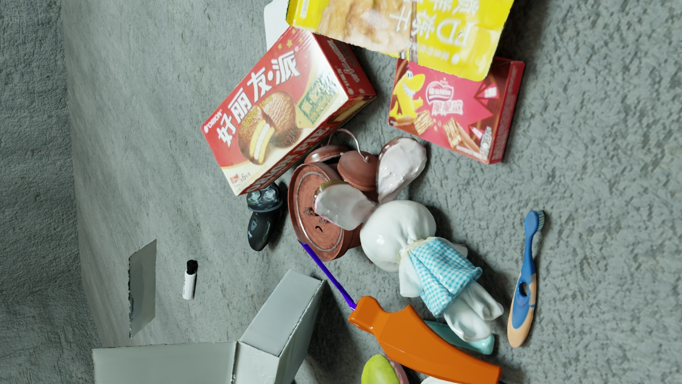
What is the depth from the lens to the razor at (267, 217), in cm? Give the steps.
Opposite edges: (260, 189), (261, 250)
Real size parallel to the image plane ≈ 9.5 cm
Size in pixels = √((261 − 260)² + (250 − 189)²) = 61 px
Focal length ≈ 490 px
Depth = focal length × real size ÷ size in pixels = 490 × 9.5 ÷ 61 = 76.3 cm
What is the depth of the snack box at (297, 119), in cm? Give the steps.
Opposite edges: (216, 160), (350, 48)
Real size parallel to the image plane ≈ 21.9 cm
Size in pixels = √((350 − 216)² + (160 − 48)²) = 175 px
Depth = focal length × real size ÷ size in pixels = 490 × 21.9 ÷ 175 = 61.3 cm
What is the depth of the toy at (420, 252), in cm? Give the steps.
Opposite edges: (380, 158), (491, 335)
Real size parallel to the image plane ≈ 20.9 cm
Size in pixels = √((491 − 380)² + (335 − 158)²) = 209 px
Depth = focal length × real size ÷ size in pixels = 490 × 20.9 ÷ 209 = 49.0 cm
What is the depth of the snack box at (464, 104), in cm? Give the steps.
Opposite edges: (388, 109), (515, 109)
Real size parallel to the image plane ≈ 11.9 cm
Size in pixels = 515 − 388 = 127 px
Depth = focal length × real size ÷ size in pixels = 490 × 11.9 ÷ 127 = 45.9 cm
